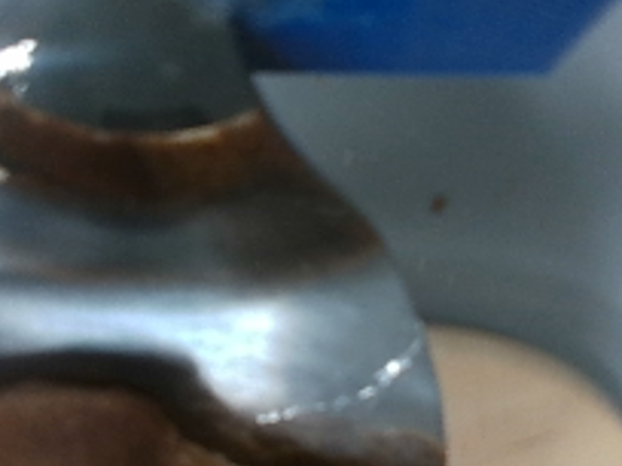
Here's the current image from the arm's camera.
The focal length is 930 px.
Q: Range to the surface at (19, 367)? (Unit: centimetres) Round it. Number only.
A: 8
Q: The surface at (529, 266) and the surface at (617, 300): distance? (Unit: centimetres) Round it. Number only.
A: 2
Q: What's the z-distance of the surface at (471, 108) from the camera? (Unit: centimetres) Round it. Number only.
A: 16
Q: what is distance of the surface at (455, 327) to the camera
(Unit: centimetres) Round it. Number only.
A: 17
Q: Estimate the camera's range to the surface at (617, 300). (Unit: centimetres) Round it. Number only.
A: 18
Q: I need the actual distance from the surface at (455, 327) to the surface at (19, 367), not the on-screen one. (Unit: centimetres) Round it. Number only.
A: 11
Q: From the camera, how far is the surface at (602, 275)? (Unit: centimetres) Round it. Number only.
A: 18
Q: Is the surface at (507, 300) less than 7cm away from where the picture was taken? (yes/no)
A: No
